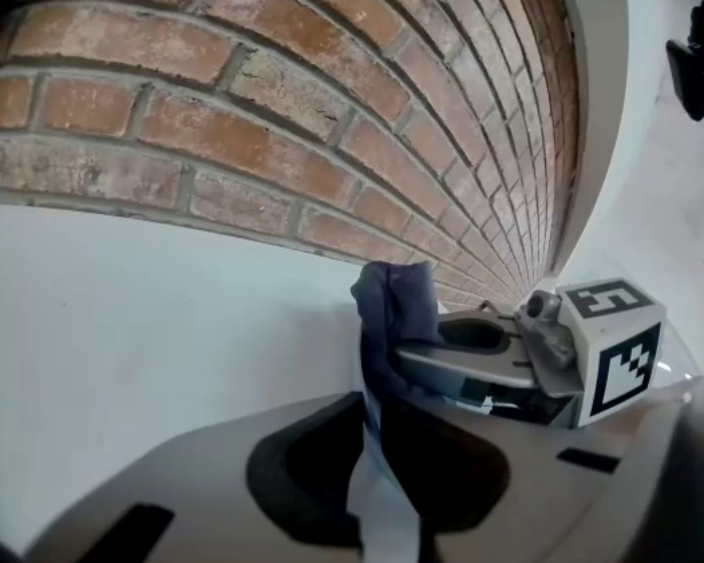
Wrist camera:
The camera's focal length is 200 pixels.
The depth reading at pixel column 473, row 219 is 0.415m.
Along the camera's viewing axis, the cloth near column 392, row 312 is 0.144m out.
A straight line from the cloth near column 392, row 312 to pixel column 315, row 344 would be 0.081m long.
